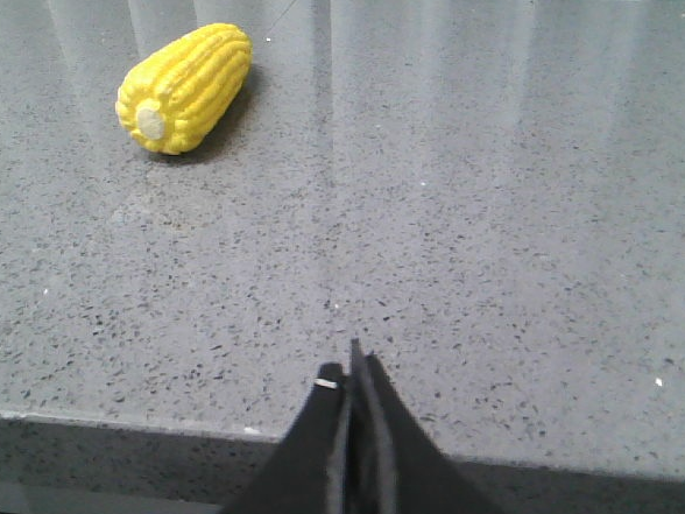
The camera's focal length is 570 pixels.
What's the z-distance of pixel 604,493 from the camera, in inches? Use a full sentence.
The range from the camera to pixel 604,493 is 6.5in.
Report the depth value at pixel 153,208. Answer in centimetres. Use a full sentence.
Relative to the camera, pixel 153,208 sits at a depth of 27.9cm.
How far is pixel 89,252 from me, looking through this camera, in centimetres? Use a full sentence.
In camera coordinates, pixel 89,252 has a depth of 24.9cm.
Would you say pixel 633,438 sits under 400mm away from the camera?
Yes.
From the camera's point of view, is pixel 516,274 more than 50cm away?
No.
